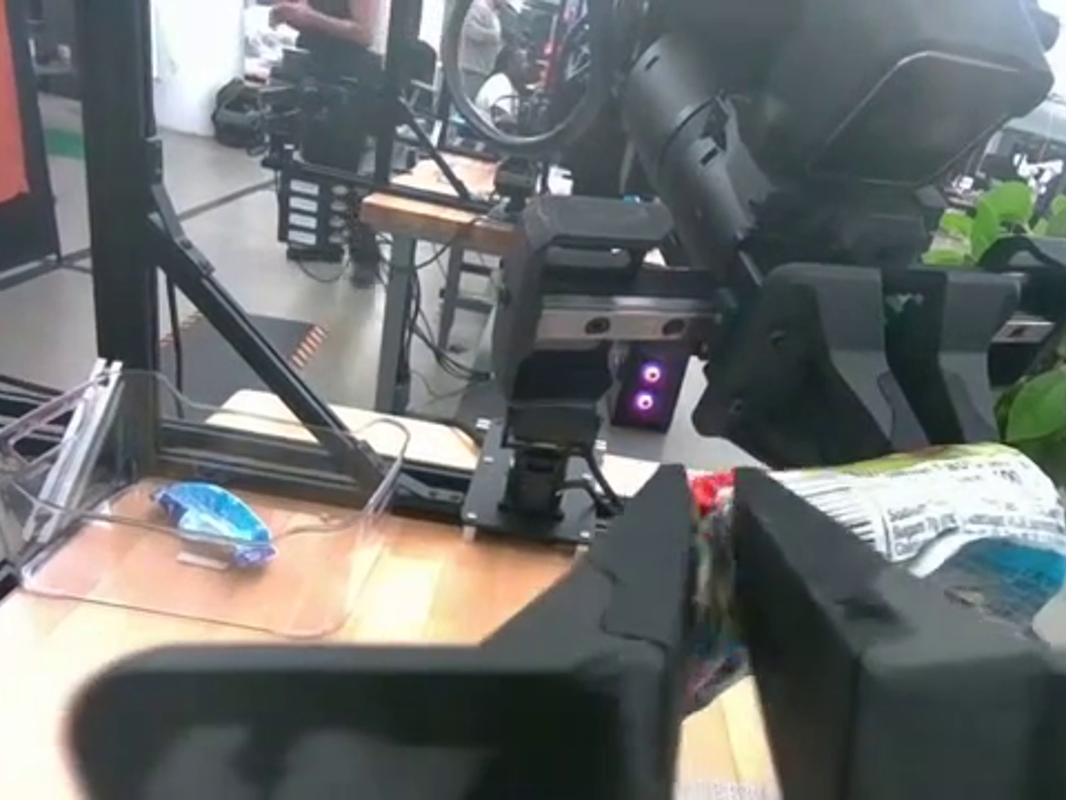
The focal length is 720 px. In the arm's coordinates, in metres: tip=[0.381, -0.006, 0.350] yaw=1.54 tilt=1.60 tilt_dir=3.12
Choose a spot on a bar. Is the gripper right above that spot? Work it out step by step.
Bar: pixel (942, 523)
Where the gripper would land: below the picture
Error right in the picture ≈ 0.041 m
Error up in the picture ≈ 0.010 m
Picture right, in the arm's axes = (cos(yaw), sin(yaw)) = (cos(1.54), sin(1.54)) = (0.031, 1.000)
Picture up, in the arm's axes = (-sin(yaw), cos(yaw)) = (-1.000, 0.031)
Move = error right × picture right + error up × picture up = 0.041 × (0.031, 1.000) + 0.010 × (-1.000, 0.031) = (-0.009, 0.041) m
Goal = tip + move = (0.381, -0.006) + (-0.009, 0.041) = (0.372, 0.035) m
Length of the move = √((-0.009)² + 0.041²) = 0.042 m
Lined up (within 0.02 m)? 0.042 ≥ 0.02, so no
